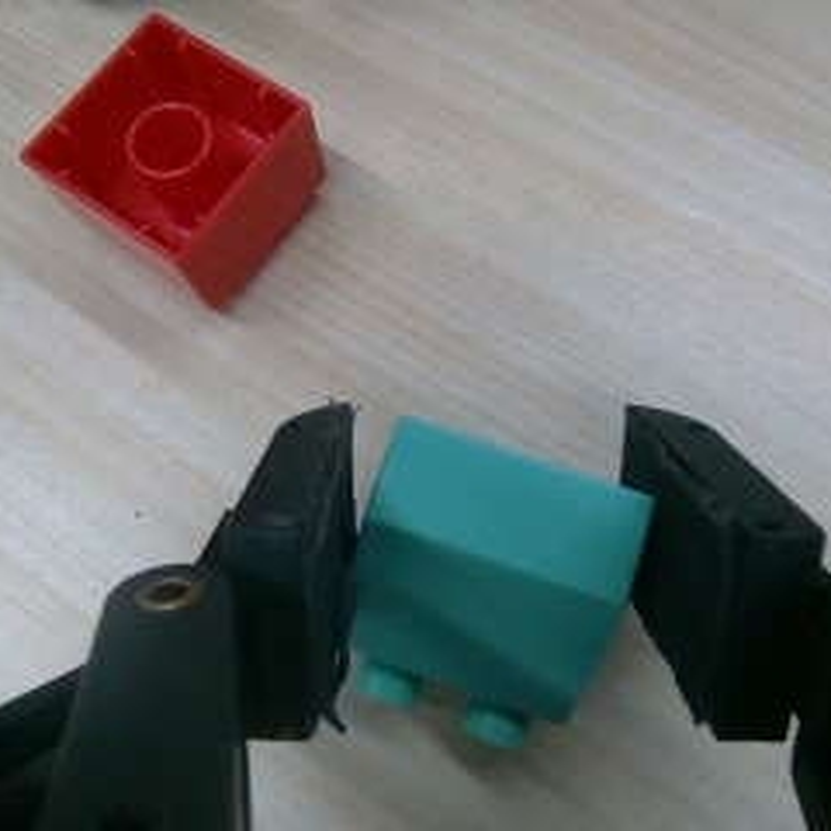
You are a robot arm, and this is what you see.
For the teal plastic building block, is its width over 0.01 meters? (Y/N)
Y

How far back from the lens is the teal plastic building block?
0.081 meters

